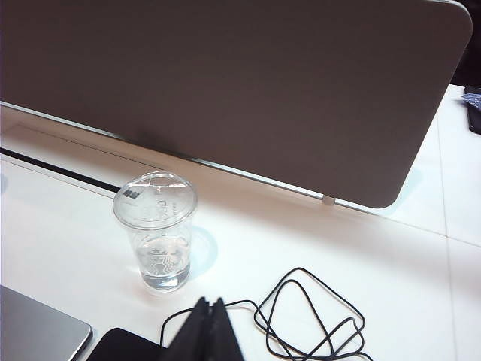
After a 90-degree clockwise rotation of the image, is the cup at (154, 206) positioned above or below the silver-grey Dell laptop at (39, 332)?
below

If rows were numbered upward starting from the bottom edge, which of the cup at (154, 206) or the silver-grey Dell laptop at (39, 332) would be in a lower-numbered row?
the silver-grey Dell laptop

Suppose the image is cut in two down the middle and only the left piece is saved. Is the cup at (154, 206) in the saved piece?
yes

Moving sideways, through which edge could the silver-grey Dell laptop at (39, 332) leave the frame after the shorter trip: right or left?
left

